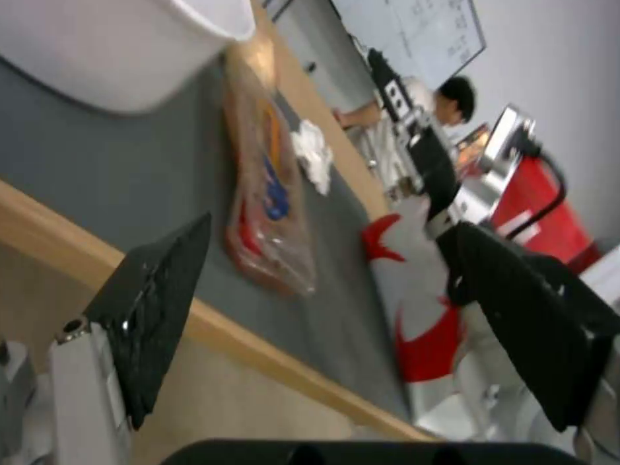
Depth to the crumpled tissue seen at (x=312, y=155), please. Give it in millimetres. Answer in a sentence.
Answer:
Relative to the camera, the crumpled tissue seen at (x=312, y=155) sits at a depth of 488 millimetres.
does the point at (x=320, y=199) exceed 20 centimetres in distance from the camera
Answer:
yes
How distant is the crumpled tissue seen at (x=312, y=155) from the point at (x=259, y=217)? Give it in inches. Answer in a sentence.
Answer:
distance from the point at (x=259, y=217) to the crumpled tissue seen at (x=312, y=155) is roughly 9.4 inches
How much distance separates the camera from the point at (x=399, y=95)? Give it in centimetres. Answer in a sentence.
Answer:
The point at (x=399, y=95) appears at a camera distance of 30.5 centimetres.
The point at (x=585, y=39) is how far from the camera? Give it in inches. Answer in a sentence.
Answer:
From the lens, the point at (x=585, y=39) is about 124.8 inches away.
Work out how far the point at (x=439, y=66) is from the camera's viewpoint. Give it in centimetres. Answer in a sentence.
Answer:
The camera is separated from the point at (x=439, y=66) by 320.9 centimetres.
